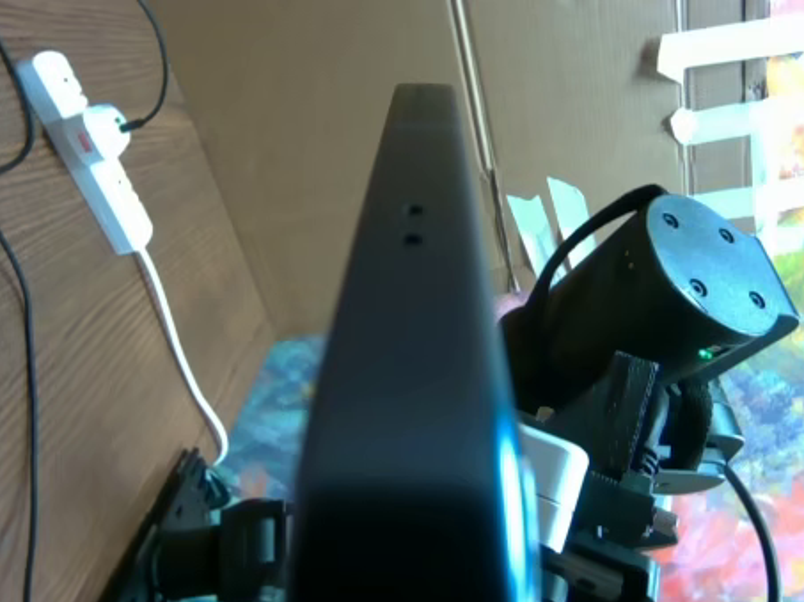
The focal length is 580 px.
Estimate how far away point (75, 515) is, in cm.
49.4
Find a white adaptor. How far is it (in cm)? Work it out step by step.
Pixel: (84, 126)
Edge pixels: (66, 164), (124, 132)
Span in pixels = √((124 - 66)² + (164 - 132)²) = 66 px
Real span ≈ 6.5 cm
Distance = focal length · real span / span in pixels = 580 · 6.5 / 66 = 57.1 cm
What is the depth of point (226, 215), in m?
0.955
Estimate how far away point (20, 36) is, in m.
0.551
